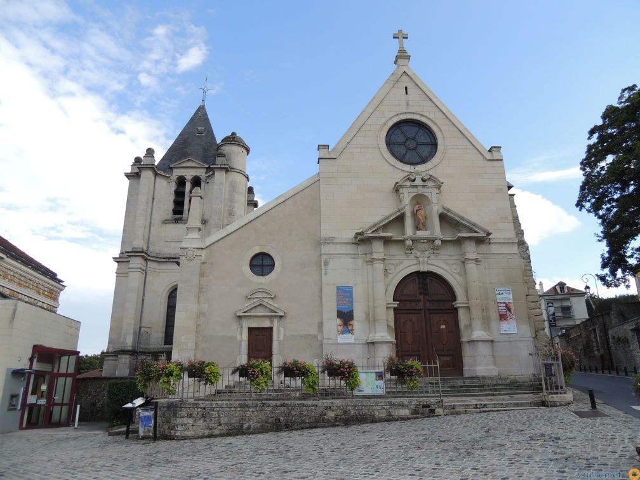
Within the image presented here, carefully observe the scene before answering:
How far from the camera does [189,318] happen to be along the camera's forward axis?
15.5 m

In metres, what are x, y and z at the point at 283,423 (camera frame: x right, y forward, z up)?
(-0.86, 11.00, -4.34)

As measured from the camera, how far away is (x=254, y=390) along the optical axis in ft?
41.9

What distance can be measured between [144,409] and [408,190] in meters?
11.2

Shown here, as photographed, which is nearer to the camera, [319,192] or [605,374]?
[319,192]

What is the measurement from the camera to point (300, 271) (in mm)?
16438

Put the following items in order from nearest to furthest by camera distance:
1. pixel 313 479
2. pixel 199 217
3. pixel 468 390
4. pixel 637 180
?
pixel 313 479, pixel 468 390, pixel 199 217, pixel 637 180

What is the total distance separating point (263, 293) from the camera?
16031 millimetres

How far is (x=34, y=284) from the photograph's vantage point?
887 inches

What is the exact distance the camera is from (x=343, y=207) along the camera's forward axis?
1727 centimetres

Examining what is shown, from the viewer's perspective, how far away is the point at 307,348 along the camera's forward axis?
1568 cm

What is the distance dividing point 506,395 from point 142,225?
17.1 metres

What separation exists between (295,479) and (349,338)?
9205 mm

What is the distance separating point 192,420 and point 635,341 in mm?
23427

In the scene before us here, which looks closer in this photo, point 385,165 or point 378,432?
point 378,432

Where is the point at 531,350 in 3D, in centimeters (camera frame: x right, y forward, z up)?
(724, 1594, -380)

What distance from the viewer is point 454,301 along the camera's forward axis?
16406 millimetres

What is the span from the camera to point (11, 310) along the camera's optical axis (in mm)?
15258

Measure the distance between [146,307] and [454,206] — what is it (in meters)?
14.2

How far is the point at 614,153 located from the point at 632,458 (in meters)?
21.2

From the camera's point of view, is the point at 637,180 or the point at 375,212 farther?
the point at 637,180

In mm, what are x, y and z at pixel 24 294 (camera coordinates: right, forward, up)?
(-13585, 21359, -2495)

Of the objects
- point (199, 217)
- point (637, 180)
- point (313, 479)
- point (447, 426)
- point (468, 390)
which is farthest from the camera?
point (637, 180)
